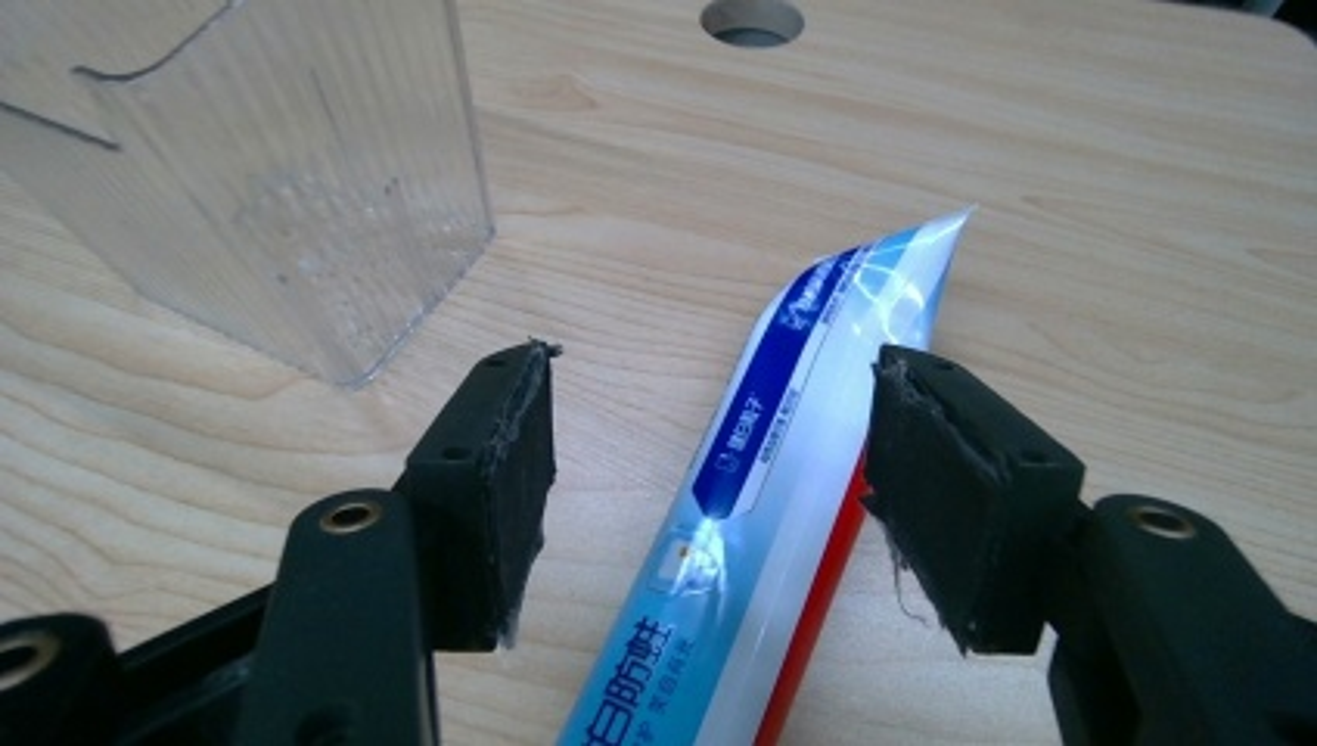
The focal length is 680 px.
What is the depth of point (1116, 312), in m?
0.219
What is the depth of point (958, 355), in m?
0.209
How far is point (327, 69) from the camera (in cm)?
14.6
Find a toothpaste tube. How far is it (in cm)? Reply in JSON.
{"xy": [697, 672], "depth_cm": 12.4}
